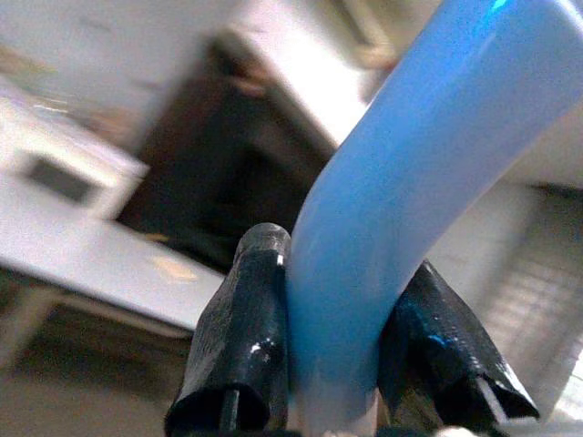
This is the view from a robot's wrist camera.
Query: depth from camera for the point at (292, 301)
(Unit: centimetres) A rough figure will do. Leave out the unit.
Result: 7
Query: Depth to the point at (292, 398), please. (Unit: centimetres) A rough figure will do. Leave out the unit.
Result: 7
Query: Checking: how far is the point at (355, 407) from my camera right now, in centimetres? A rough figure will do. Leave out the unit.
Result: 7
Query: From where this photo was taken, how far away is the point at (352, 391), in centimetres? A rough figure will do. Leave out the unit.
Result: 7
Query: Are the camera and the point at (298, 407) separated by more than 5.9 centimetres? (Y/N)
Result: Y
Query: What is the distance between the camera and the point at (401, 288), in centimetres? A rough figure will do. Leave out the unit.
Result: 6
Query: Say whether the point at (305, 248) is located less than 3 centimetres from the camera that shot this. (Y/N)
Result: N
